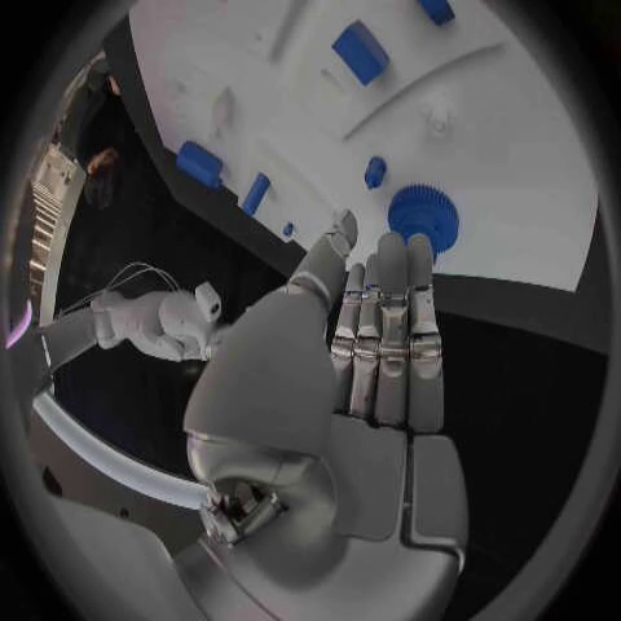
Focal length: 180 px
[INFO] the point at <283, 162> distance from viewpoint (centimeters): 14.3
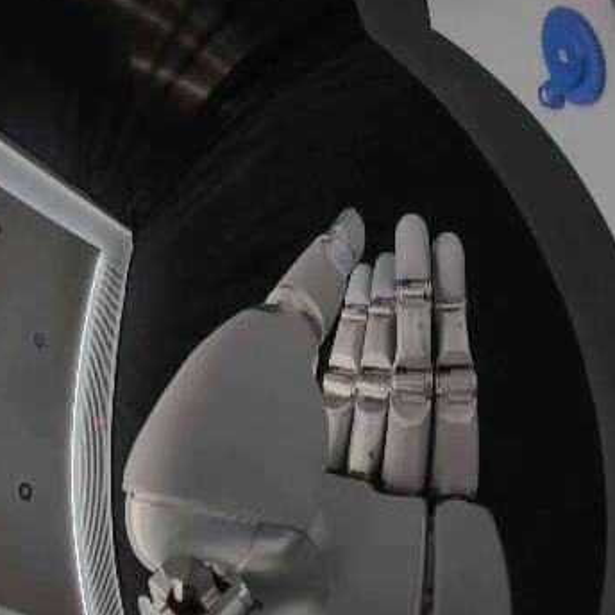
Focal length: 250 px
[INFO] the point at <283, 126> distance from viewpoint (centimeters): 87.8
